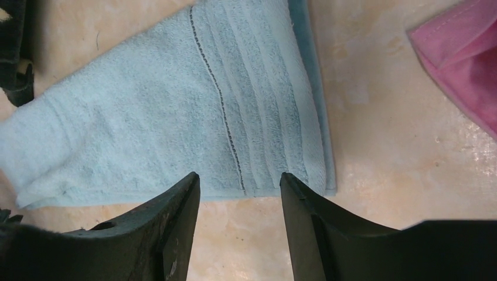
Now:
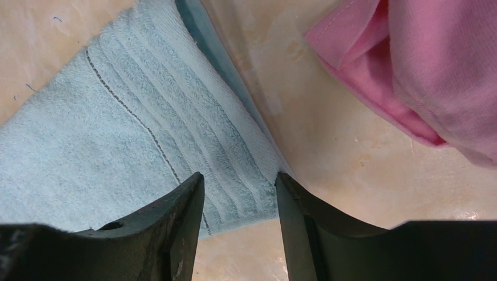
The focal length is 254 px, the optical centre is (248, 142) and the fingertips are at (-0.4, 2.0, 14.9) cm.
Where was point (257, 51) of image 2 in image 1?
[357, 42]
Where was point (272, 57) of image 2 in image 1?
[371, 49]
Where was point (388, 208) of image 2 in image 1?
[455, 212]
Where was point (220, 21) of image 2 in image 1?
[328, 10]
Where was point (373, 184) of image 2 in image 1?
[444, 186]
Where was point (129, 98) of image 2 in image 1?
[214, 58]
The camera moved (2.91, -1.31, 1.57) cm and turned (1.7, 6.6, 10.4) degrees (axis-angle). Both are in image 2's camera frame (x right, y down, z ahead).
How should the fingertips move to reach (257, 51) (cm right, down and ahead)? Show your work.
In image 1: (357, 42)
Lens distortion: small
With the camera's turn undone = (357, 42) rotated by (-1.7, -6.6, -10.4) degrees = (305, 40)
Shift in x = 305 - 257 = 48 px
Pixels from centre = 305 - 248 = 57 px
Depth = (focal length * move right - pixels from centre * move ahead) / shift = (254 * 2.91 - 57 * 1.57) / 48 = (739.14 - 89.49) / 48 = 649.65 / 48 = 13.5 cm
Right of the camera = (x - centre x) * depth / focal length = (257 - 248) * 13.5 / 254 = 0.5 cm
Down from the camera = (y - centre y) * depth / focal length = (51 - 142) * 13.5 / 254 = -4.8 cm
Offset = (right, down, depth) - fingertips = (0.5, -4.8, 13.5) - (-0.4, 2.0, 14.9) = (0.9, -6.8, -1.4) cm
Between the fingers? no
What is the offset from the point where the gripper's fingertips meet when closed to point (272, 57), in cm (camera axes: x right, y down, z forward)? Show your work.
In image 1: (371, 49)
Lens distortion: small
With the camera's turn undone = (371, 49) rotated by (-1.7, -6.6, -10.4) degrees = (319, 44)
Shift in x = 319 - 272 = 47 px
Pixels from centre = 319 - 248 = 71 px
Depth = (focal length * move right - pixels from centre * move ahead) / shift = (254 * 2.91 - 71 * 1.57) / 47 = (739.14 - 111.47) / 47 = 627.67 / 47 = 13.4 cm
Right of the camera = (x - centre x) * depth / focal length = (272 - 248) * 13.4 / 254 = 1.3 cm
Down from the camera = (y - centre y) * depth / focal length = (57 - 142) * 13.4 / 254 = -4.5 cm
Offset = (right, down, depth) - fingertips = (1.3, -4.5, 13.4) - (-0.4, 2.0, 14.9) = (1.7, -6.5, -1.5) cm
Between the fingers? no
